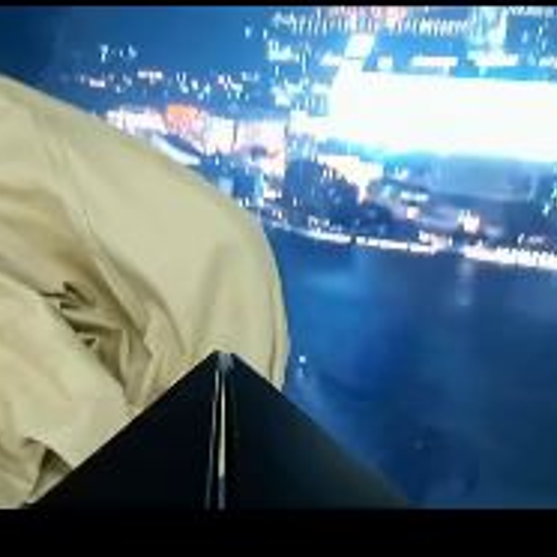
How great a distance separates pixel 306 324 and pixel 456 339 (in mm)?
93

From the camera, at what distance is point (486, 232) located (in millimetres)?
436

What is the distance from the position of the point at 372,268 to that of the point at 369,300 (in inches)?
0.83

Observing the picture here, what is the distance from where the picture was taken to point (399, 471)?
0.423 metres

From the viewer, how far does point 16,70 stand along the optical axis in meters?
0.510

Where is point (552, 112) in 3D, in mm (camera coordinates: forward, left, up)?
(441, -167, 102)

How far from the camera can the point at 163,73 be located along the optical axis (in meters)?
0.488

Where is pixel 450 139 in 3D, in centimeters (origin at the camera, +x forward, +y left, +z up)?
(44.8, -10.8, 8.8)

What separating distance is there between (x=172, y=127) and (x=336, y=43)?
0.410ft

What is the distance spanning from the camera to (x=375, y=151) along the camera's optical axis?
455 mm

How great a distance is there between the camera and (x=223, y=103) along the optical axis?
47.7 cm

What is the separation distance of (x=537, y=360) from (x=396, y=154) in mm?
154

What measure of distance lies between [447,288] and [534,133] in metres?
0.109

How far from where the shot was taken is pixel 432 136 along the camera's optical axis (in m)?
0.450

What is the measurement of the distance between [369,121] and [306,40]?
2.88 inches

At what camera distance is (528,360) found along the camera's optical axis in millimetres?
422

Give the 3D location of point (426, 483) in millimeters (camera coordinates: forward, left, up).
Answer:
(420, -89, -124)

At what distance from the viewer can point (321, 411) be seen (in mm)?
435
